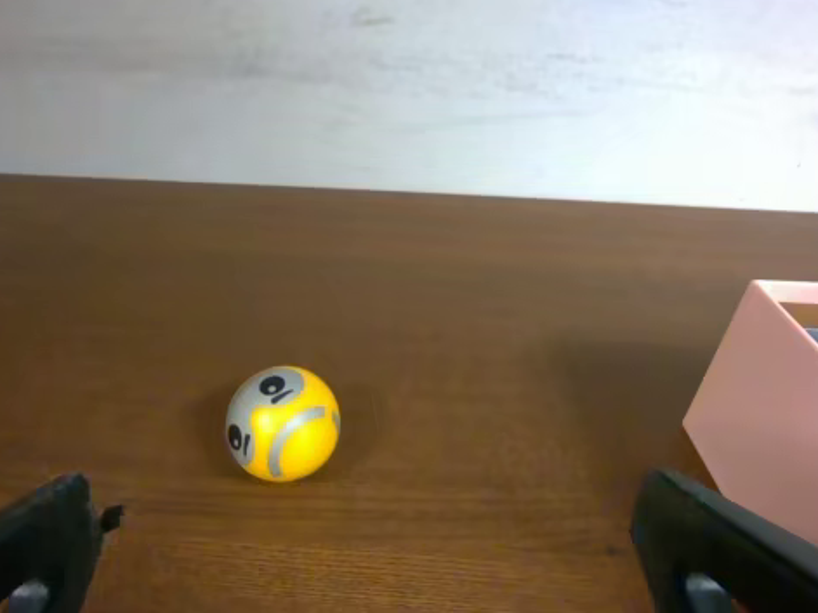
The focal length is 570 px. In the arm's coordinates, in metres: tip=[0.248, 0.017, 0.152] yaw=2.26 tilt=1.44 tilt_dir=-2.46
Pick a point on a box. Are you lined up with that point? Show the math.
Box: pixel (811, 457)
Going straight down, the gripper lands: below the image
Offset right in the image: about 0.191 m
Offset up in the image: about 0.100 m
Image right, in the arm's axes = (cos(yaw), sin(yaw)) = (cos(2.26), sin(2.26)) = (-0.636, 0.772)
Image up, in the arm's axes = (-sin(yaw), cos(yaw)) = (-0.772, -0.636)
Move = offset right * image right + offset up * image up = 0.191 * (-0.636, 0.772) + 0.100 * (-0.772, -0.636) = (-0.199, 0.084) m
New position = tip + move = (0.248, 0.017) + (-0.199, 0.084) = (0.049, 0.101) m
Distance to move = sqrt((-0.199)^2 + 0.084^2) = 0.216 m
Lined up (within 0.02 m)? 0.216 >= 0.02, so no
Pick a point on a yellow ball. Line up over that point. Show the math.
Yellow ball: pixel (283, 412)
Going straight down, the gripper lands: below the image
Offset right in the image: about -0.037 m
Offset up in the image: about 0.134 m
Image right, in the arm's axes = (cos(yaw), sin(yaw)) = (cos(2.26), sin(2.26)) = (-0.636, 0.772)
Image up, in the arm's axes = (-sin(yaw), cos(yaw)) = (-0.772, -0.636)
Move = offset right * image right + offset up * image up = -0.037 * (-0.636, 0.772) + 0.134 * (-0.772, -0.636) = (-0.080, -0.114) m
New position = tip + move = (0.248, 0.017) + (-0.080, -0.114) = (0.168, -0.097) m
Distance to move = sqrt((-0.080)^2 + (-0.114)^2) = 0.139 m
Lined up before the move (within 0.02 m)? 0.139 >= 0.02, so no
